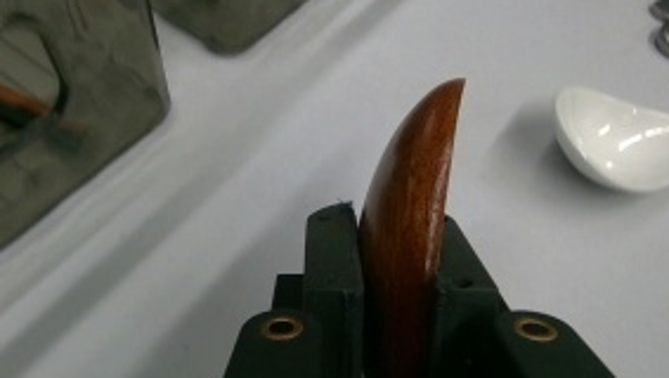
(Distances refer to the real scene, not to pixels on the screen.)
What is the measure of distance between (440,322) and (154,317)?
93mm

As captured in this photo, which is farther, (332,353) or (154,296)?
(154,296)

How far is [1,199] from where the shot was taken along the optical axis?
13.2cm

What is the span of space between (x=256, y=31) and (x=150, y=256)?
0.309ft

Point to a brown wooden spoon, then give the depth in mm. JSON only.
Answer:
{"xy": [407, 204], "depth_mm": 81}

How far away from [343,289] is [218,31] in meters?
0.14

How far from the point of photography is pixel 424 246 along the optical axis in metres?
0.08

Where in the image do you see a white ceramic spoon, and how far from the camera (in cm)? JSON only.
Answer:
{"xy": [655, 145], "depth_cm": 18.1}

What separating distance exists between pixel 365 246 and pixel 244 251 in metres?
0.07

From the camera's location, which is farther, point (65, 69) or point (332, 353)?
point (65, 69)

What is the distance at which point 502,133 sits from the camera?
190 mm

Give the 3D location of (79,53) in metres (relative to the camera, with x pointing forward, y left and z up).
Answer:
(0.127, 0.063, 0.034)

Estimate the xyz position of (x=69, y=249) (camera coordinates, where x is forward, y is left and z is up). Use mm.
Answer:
(147, 77, -18)

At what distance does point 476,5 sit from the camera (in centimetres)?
22.7

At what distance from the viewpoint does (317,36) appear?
0.20m

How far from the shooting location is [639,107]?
0.621 ft

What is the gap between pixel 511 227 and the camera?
0.17 m

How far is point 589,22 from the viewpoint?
0.23 metres

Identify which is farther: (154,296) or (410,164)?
(154,296)
